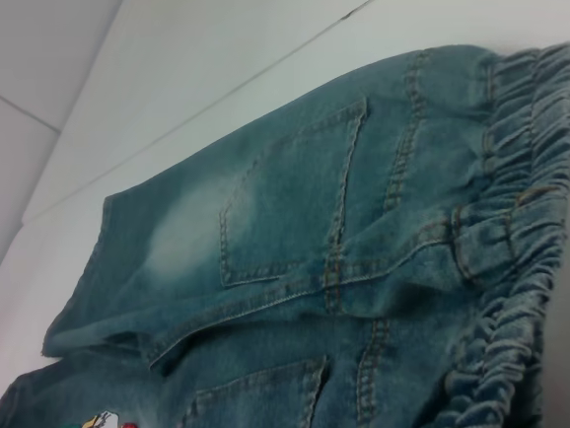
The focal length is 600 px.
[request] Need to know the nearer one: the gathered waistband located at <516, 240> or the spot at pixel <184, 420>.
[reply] the gathered waistband located at <516, 240>
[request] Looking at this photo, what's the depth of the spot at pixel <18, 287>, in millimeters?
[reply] 799 mm
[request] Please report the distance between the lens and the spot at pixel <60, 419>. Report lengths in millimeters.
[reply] 500 mm
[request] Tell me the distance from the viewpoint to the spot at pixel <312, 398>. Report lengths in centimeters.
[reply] 27.6 cm
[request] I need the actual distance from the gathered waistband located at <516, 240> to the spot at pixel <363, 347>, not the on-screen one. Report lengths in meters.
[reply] 0.083 m
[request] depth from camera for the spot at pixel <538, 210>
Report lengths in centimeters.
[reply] 22.3 cm
